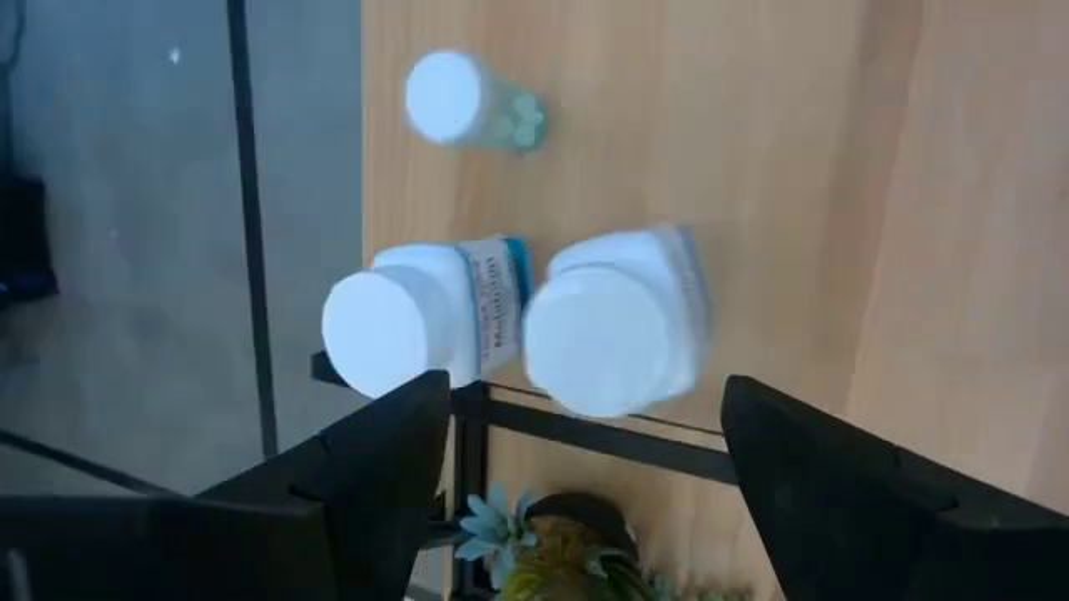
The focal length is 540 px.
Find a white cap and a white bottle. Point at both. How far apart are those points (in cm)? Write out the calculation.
White cap: at (388, 333), depth ≈ 15.6 cm
White bottle: at (618, 323), depth ≈ 13.2 cm
Difference across the image ≈ 6.3 cm
Depth difference = 15.6 - 13.2 = 2.4 cm
Total distance = √(difference across the image² + depth difference²) = √(6.3² + 2.4²) = 6.7 cm
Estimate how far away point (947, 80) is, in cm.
27.8
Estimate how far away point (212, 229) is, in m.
1.804
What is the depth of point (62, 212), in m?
2.110
